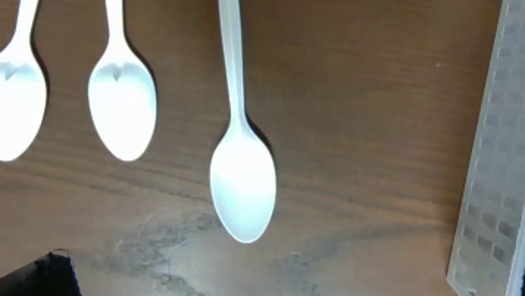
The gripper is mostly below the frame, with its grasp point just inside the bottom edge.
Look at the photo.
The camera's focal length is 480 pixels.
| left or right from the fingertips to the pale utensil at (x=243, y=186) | left |
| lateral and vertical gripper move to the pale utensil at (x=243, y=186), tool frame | left 31 mm, down 91 mm |
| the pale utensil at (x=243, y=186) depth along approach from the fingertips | 163 mm |
